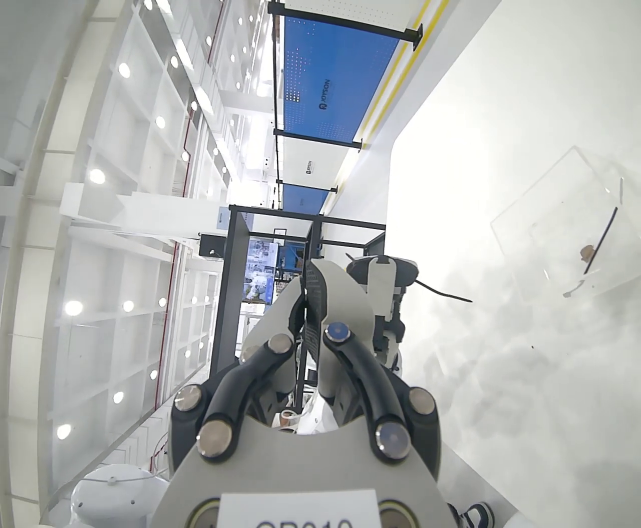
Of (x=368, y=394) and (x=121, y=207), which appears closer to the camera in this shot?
(x=368, y=394)

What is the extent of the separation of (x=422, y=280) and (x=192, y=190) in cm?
517.1

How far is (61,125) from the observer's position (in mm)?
2500

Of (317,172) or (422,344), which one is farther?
(317,172)

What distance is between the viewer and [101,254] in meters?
3.262

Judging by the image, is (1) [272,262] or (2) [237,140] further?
(2) [237,140]

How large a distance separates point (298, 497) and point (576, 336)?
25.8 centimetres

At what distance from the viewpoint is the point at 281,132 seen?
11.801 feet

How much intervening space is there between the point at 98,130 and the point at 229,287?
3.741 metres

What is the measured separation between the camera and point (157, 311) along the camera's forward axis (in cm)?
457.1

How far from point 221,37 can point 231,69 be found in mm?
598

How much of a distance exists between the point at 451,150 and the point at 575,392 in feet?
1.184

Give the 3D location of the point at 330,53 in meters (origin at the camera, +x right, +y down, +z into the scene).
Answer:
(0.168, -2.276, 2.300)

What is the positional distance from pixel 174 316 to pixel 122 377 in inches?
48.87

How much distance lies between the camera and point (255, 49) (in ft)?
15.981

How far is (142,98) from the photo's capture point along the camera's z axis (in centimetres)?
350.8

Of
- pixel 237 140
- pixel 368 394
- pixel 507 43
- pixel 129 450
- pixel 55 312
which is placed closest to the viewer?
pixel 368 394

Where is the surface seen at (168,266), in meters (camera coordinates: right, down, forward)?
(-2.911, -0.093, 4.719)

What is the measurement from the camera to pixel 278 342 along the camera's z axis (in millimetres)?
85

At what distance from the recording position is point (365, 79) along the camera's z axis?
2646mm

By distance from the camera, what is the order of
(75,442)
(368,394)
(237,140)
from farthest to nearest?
(237,140), (75,442), (368,394)

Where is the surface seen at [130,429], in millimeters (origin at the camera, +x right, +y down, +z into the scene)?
(-3166, 2690, 4002)

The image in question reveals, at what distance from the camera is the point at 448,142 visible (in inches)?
15.37
